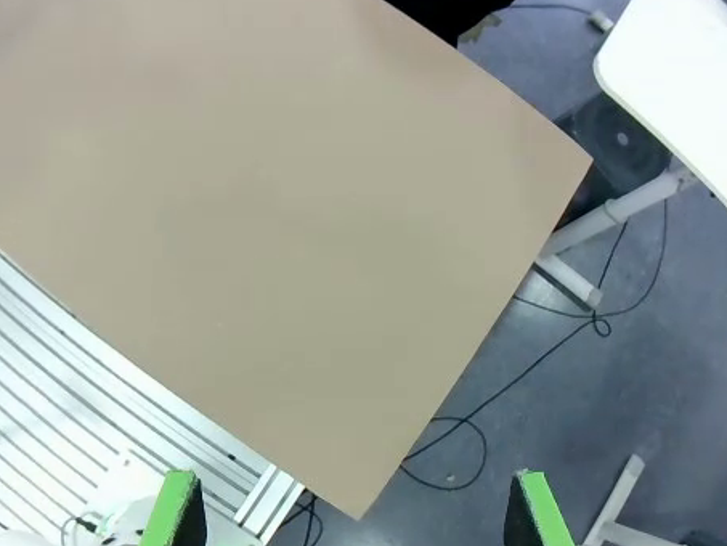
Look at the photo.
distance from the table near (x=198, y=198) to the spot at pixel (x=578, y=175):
52 cm
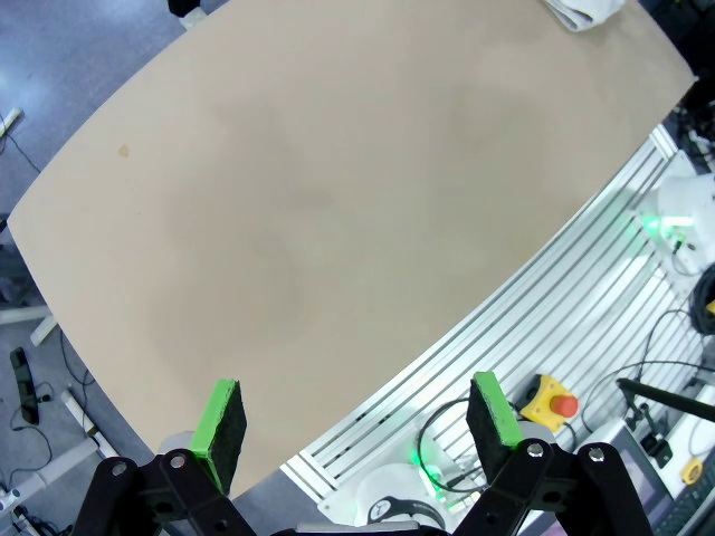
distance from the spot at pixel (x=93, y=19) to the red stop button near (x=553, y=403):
227 cm
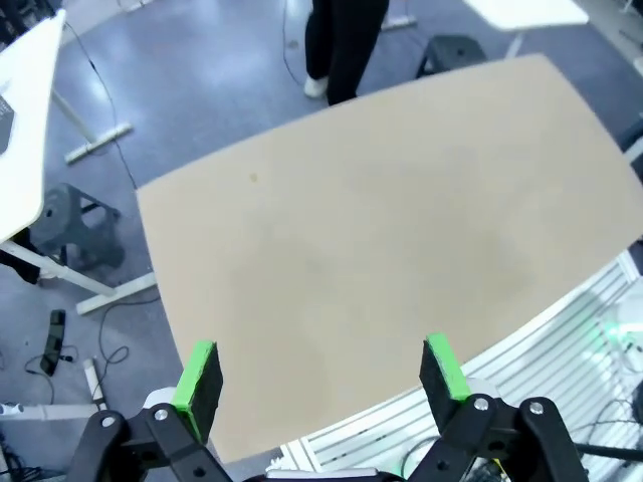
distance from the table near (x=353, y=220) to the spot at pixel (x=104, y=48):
278 cm
